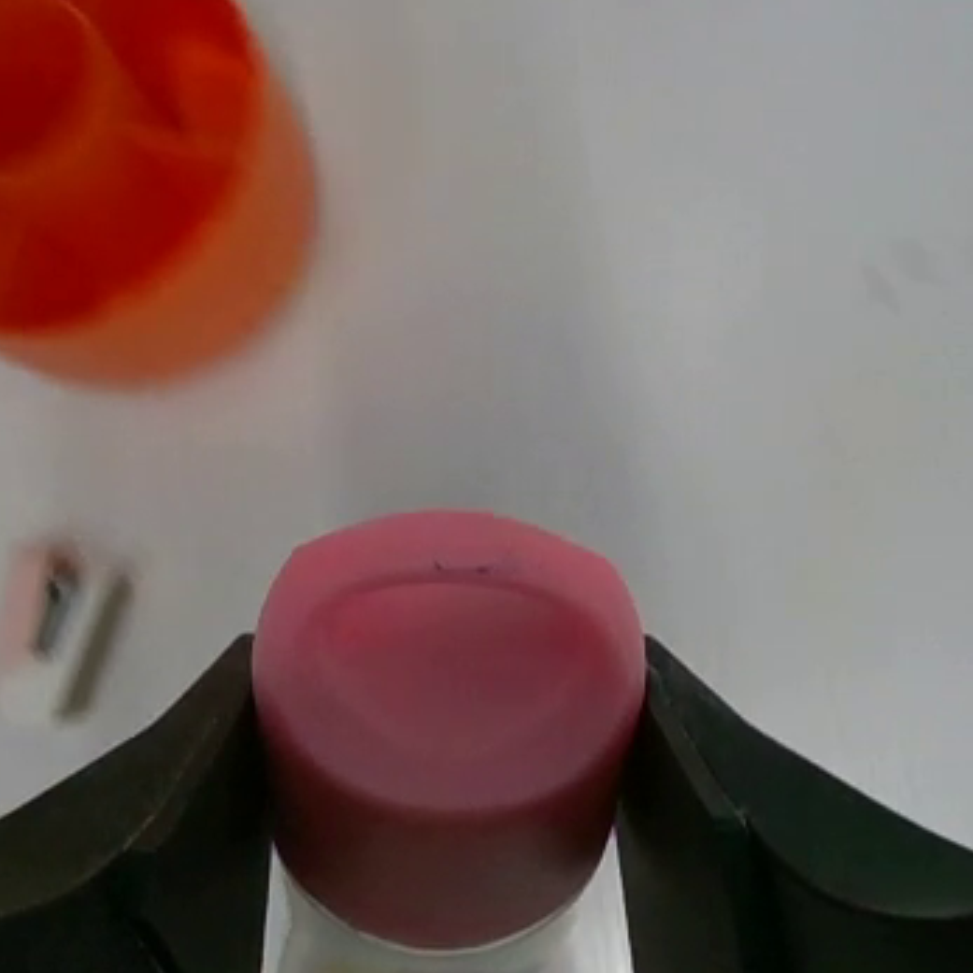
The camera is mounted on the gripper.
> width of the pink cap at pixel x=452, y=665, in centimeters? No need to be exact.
4 cm
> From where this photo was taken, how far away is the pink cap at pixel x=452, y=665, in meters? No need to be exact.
0.11 m
